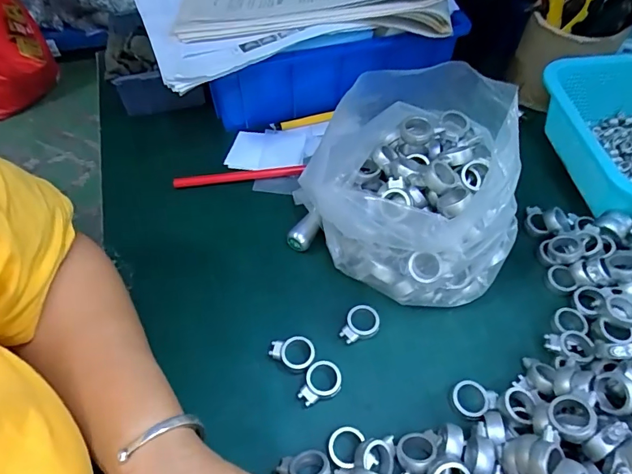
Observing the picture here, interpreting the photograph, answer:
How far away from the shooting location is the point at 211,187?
433 mm

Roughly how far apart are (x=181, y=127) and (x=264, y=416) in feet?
1.098

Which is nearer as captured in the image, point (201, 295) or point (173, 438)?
point (173, 438)

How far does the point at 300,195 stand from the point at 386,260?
11.3 centimetres

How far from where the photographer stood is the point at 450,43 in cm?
44.7

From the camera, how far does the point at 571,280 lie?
36.2 centimetres

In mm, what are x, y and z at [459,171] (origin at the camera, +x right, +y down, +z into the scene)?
(113, -52, 337)

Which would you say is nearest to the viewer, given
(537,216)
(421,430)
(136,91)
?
(421,430)

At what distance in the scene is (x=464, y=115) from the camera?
36.0 centimetres

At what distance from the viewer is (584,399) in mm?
267

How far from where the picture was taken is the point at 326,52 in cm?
43.5

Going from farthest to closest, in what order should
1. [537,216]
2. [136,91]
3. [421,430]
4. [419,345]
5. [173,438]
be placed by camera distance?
[136,91]
[537,216]
[419,345]
[421,430]
[173,438]

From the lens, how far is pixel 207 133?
48.1 cm

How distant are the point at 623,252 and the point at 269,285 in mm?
297

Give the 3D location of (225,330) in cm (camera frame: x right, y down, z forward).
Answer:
(-7.4, 7.6, 34.9)

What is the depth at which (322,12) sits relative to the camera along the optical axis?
414mm

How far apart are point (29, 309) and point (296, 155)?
276mm

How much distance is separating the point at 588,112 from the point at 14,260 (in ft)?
1.733

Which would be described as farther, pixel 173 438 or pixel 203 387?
pixel 203 387

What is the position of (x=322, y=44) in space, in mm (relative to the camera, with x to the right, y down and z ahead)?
(7, -191, 423)

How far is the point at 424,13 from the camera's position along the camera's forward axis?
0.404m

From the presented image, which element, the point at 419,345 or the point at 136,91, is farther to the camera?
the point at 136,91

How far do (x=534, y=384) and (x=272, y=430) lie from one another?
0.189m
